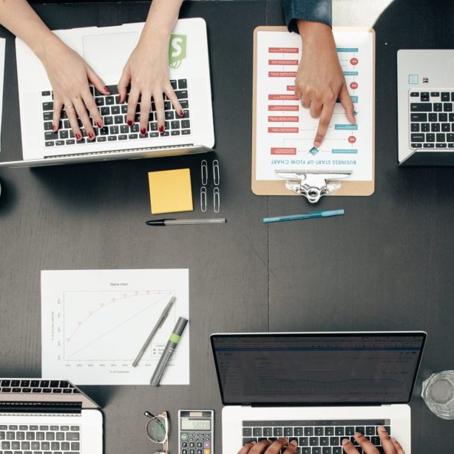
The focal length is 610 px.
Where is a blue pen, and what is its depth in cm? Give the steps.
Pixel: (305, 216)
Edges: (264, 221), (344, 211)
Apparent size = √((344 − 264)² + (221 − 211)²) = 81 px
Actual size ≈ 14.8 cm
Depth = focal length × actual size ÷ apparent size = 610 × 14.8 ÷ 81 = 111.5 cm
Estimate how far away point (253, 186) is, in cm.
112.5
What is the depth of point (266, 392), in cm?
105.7
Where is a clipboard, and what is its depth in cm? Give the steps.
Pixel: (302, 174)
Edges: (293, 34), (313, 202)
Apparent size = √((313 − 293)² + (202 − 34)²) = 169 px
Actual size ≈ 31.0 cm
Depth = focal length × actual size ÷ apparent size = 610 × 31.0 ÷ 169 = 111.9 cm
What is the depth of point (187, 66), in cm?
111.0
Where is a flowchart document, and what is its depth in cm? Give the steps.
Pixel: (297, 123)
Edges: (311, 170), (335, 30)
Apparent size = √((335 − 311)² + (170 − 30)²) = 142 px
Actual size ≈ 26.1 cm
Depth = focal length × actual size ÷ apparent size = 610 × 26.1 ÷ 142 = 112.1 cm
